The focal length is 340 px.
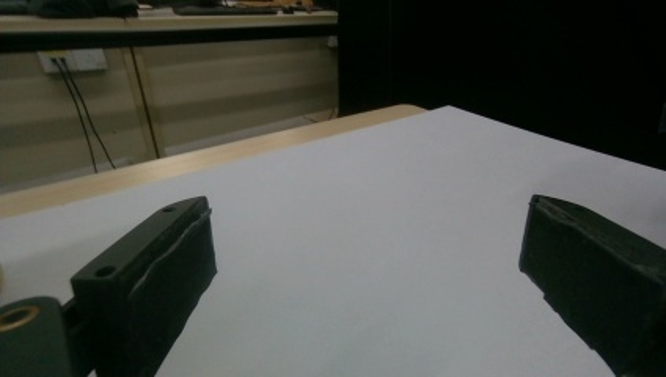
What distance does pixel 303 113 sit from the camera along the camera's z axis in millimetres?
1920

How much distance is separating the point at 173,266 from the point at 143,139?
1534mm

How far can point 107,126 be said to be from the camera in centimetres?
128.5

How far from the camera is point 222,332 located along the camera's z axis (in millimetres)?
211

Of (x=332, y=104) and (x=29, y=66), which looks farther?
(x=332, y=104)

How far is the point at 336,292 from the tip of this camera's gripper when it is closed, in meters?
0.144

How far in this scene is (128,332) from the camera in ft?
0.194

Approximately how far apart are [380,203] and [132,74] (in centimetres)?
130.5

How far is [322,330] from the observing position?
0.215 meters

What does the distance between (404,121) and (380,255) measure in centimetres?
34.3

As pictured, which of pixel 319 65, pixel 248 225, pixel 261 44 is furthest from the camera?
pixel 319 65

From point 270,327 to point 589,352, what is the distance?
0.650 ft

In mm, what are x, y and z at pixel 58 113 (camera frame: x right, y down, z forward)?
(-948, -259, 1168)

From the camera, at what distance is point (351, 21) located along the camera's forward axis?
1408 millimetres

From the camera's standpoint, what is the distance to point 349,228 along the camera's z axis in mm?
307

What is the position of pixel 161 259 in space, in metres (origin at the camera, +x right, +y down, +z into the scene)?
(-0.035, 0.014, 0.069)

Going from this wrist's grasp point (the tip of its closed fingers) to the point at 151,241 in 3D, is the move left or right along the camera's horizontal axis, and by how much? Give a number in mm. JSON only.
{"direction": "left", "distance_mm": 47}

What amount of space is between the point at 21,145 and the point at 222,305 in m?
1.345

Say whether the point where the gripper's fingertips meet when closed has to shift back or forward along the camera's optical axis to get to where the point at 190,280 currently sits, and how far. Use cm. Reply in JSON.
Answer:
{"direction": "back", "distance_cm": 3.4}

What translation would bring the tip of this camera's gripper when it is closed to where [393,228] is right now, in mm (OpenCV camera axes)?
(45, 29, 196)

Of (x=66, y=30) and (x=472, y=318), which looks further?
(x=66, y=30)

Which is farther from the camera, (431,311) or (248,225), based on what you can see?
(248,225)

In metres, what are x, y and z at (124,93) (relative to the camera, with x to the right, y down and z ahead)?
(-0.790, -0.362, 1.283)

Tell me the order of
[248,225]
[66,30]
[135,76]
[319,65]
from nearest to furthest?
[248,225] < [66,30] < [135,76] < [319,65]

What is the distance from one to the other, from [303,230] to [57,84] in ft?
4.219

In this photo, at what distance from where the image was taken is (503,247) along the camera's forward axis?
29.2 centimetres

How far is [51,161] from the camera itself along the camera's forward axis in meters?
1.204
